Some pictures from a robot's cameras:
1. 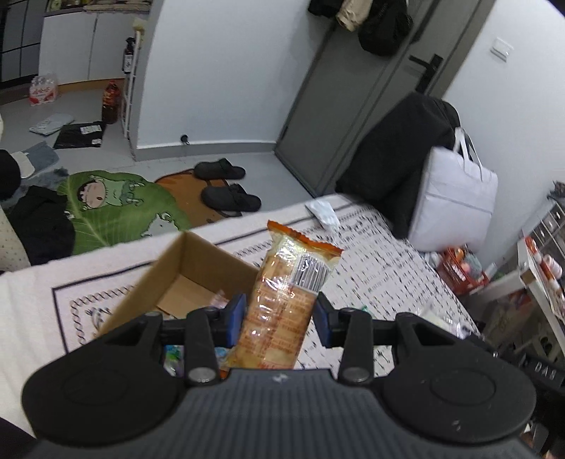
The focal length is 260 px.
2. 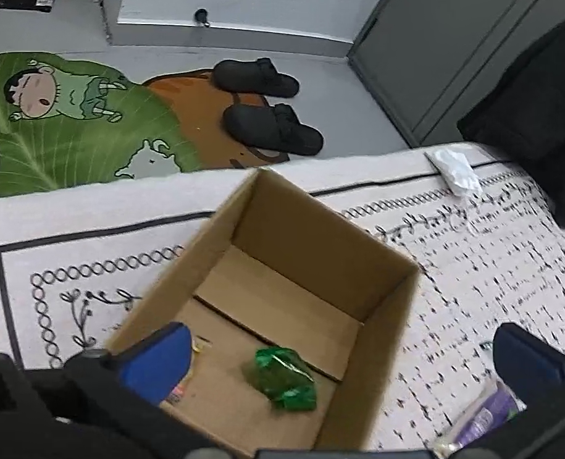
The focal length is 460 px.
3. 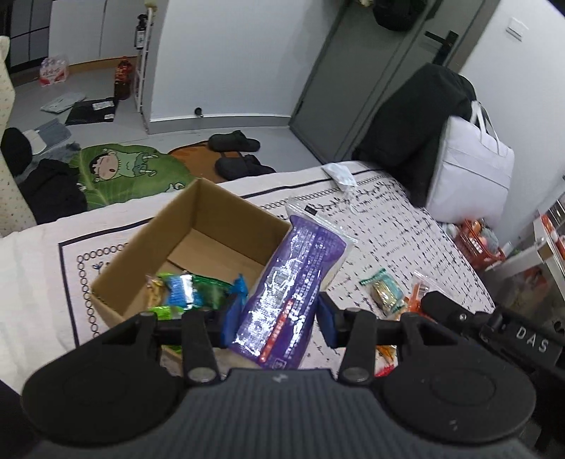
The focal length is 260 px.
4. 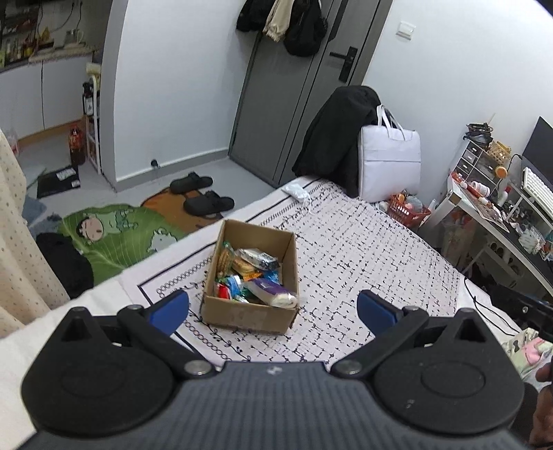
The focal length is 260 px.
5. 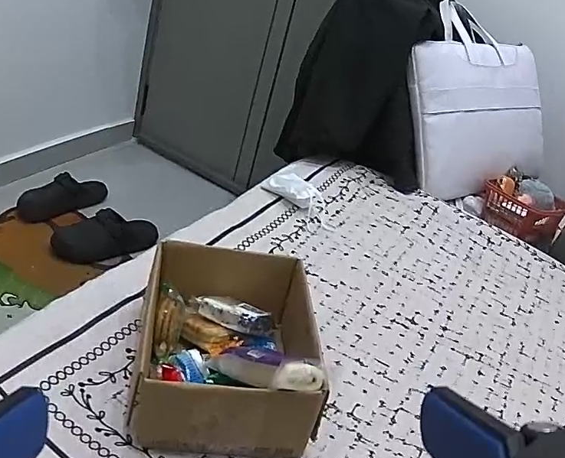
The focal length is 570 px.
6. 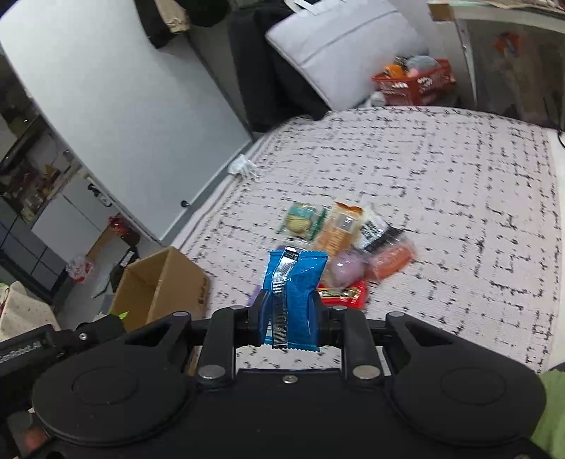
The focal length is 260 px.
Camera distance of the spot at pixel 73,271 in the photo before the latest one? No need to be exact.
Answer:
1301mm
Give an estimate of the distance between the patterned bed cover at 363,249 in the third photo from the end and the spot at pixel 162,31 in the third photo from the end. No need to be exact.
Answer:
1320mm
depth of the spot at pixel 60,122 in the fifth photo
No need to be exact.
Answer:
1655mm
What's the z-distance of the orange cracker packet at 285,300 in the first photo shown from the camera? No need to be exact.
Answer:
131mm
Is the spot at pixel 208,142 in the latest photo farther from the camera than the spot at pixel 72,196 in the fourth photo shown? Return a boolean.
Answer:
true
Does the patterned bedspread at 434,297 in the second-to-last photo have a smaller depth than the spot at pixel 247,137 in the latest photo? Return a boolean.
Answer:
true
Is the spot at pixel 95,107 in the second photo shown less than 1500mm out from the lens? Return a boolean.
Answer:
true
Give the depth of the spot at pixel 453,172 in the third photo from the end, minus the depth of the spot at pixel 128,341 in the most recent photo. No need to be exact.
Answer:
801mm
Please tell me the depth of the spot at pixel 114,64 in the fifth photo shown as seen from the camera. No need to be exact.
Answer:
1749mm
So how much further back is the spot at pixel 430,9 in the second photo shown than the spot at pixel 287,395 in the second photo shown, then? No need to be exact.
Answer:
1041mm
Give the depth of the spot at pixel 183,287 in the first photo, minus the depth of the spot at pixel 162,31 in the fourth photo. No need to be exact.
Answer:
-522mm
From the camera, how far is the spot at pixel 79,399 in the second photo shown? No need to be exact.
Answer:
85mm
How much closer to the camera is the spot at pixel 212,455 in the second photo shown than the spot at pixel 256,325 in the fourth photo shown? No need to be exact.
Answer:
357mm
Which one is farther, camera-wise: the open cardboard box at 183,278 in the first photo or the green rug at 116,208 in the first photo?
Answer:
the green rug
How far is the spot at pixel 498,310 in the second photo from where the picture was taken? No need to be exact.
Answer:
485mm
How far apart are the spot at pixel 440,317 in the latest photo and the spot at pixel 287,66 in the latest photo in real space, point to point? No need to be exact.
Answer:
600mm
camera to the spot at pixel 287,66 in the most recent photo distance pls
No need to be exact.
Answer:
545mm
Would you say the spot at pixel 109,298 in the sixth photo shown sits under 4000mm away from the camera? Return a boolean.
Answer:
true
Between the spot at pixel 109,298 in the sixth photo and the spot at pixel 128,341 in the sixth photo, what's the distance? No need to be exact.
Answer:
1834mm
